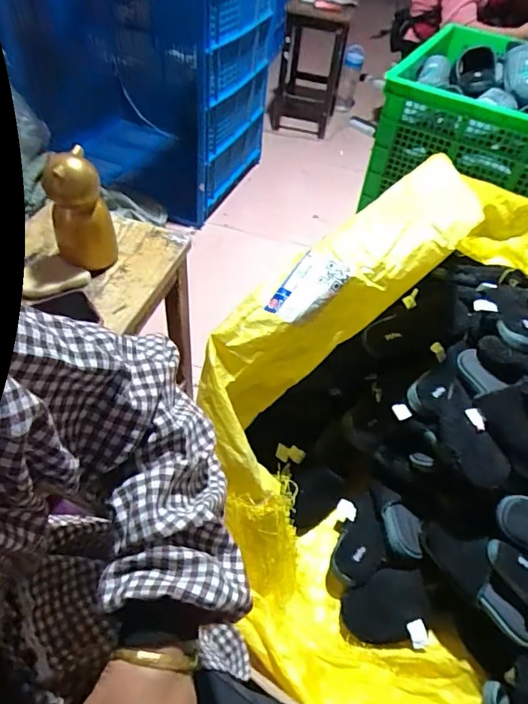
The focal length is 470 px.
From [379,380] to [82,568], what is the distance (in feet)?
2.161

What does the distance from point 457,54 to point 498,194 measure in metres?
0.562

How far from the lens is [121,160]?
1.701 meters

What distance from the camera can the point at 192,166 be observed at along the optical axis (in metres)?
1.809

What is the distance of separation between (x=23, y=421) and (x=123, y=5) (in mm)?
1965

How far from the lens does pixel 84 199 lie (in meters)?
0.607

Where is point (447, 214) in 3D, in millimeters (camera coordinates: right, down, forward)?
(302, -226, 770)

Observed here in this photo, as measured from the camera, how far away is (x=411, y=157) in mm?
1243

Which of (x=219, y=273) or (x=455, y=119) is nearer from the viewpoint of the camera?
(x=455, y=119)

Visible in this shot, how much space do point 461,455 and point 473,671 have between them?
1.167ft

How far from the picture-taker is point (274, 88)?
2407 mm

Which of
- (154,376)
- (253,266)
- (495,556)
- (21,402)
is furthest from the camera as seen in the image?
(253,266)

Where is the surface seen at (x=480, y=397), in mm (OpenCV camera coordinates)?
(372, 78, 806)

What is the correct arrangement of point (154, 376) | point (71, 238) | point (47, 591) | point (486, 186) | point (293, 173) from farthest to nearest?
point (293, 173) → point (486, 186) → point (71, 238) → point (47, 591) → point (154, 376)

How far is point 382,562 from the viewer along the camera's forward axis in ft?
2.755

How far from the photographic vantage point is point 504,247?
3.493ft

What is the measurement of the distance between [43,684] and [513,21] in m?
2.277

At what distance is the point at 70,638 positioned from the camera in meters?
0.415

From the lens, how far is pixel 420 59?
1.338m

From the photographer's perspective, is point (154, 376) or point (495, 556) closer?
point (154, 376)

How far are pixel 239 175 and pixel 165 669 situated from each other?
1663 millimetres

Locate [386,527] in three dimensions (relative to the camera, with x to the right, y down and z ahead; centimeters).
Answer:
(22.8, 32.5, 87.0)

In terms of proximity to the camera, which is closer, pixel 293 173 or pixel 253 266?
pixel 253 266
